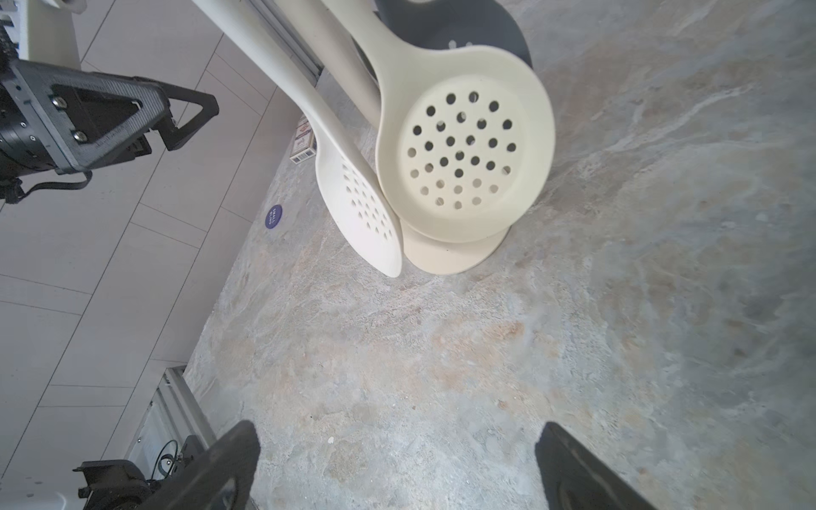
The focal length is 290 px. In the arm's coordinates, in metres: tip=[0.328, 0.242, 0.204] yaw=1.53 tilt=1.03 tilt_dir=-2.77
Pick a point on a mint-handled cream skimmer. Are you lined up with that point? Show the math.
Mint-handled cream skimmer: pixel (463, 150)
Going straight down, the gripper lands at: (522, 424)
Offset right in the image ≈ 0.020 m, after correcting for the viewing angle (in raw pixels, the point is left of the landing spot)
Offset up in the image ≈ 0.150 m
Image right, in the arm's axes = (cos(yaw), sin(yaw)) = (cos(1.53), sin(1.53)) = (0.041, 0.999)
Image up, in the arm's axes = (-sin(yaw), cos(yaw)) = (-0.999, 0.041)
Move = offset right × image right + offset up × image up = 0.020 × (0.041, 0.999) + 0.150 × (-0.999, 0.041) = (-0.149, 0.026) m
Target = tip + move = (0.328, 0.242) + (-0.149, 0.026) = (0.179, 0.268) m
Distance to move = √((-0.149)² + 0.026²) = 0.151 m
Lined up (within 0.02 m)? 0.151 ≥ 0.02, so no
